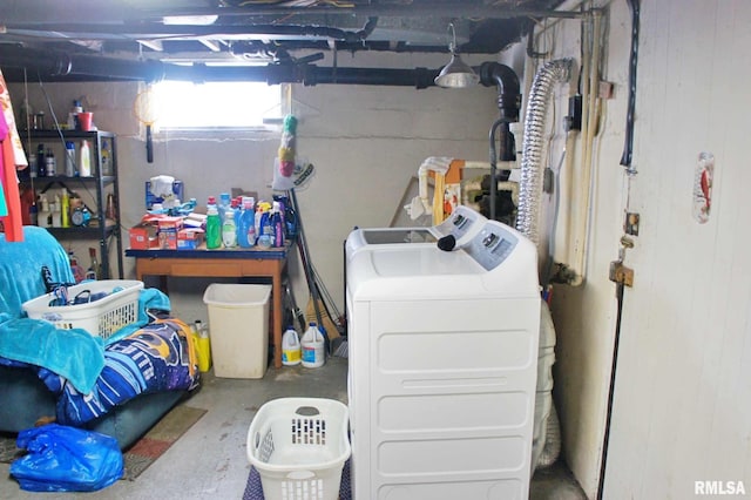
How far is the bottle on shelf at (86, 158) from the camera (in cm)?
391.4
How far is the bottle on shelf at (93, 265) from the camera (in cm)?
421.5
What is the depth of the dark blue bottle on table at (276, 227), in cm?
377.0
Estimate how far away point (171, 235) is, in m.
3.699
